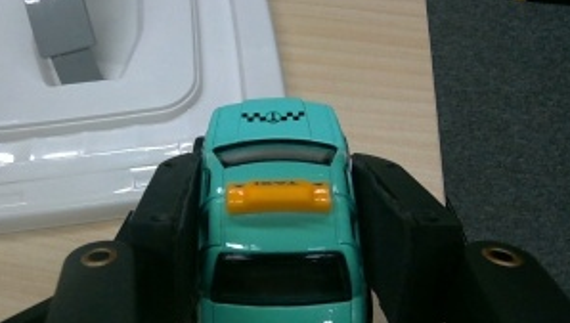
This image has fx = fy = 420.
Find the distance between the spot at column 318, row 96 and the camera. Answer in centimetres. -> around 18.7cm
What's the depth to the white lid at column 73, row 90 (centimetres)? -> around 16.7cm
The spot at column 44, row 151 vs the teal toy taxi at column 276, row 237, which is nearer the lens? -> the teal toy taxi at column 276, row 237
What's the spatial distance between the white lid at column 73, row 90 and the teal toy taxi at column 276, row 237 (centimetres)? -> around 12.9cm
